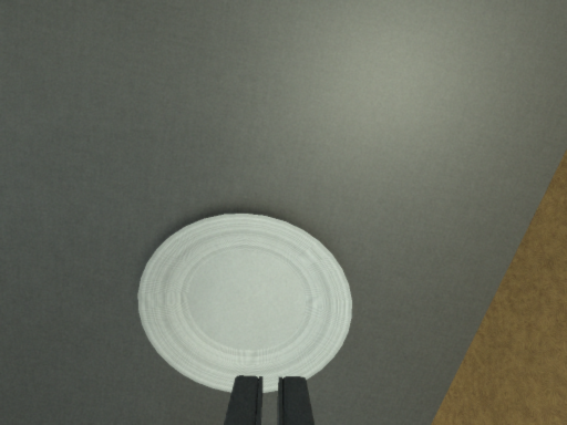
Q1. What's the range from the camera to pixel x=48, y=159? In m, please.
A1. 0.358 metres

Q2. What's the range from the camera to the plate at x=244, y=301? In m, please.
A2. 0.411 metres

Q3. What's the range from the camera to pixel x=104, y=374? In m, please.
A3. 0.457 metres

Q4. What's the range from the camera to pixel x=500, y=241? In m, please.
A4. 0.386 metres

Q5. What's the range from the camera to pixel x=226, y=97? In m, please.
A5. 0.336 metres

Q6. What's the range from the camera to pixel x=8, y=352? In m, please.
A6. 0.445 metres

